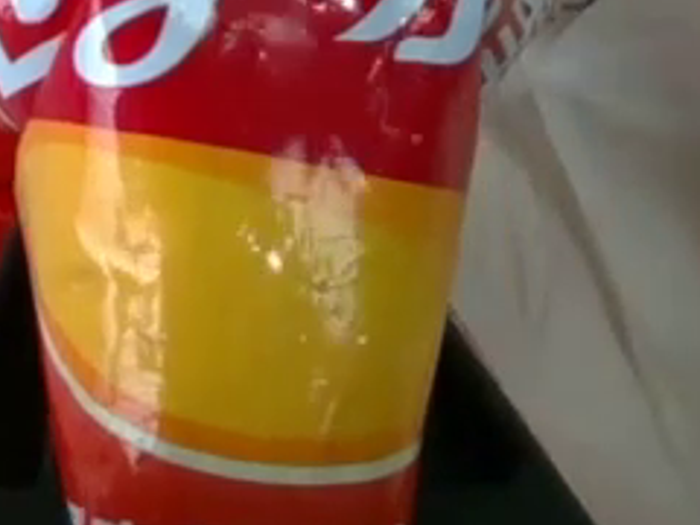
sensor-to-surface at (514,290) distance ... 23.3 cm
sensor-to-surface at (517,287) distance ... 23.3 cm
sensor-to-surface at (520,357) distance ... 22.7 cm
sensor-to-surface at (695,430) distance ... 22.1 cm
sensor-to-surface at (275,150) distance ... 6.2 cm
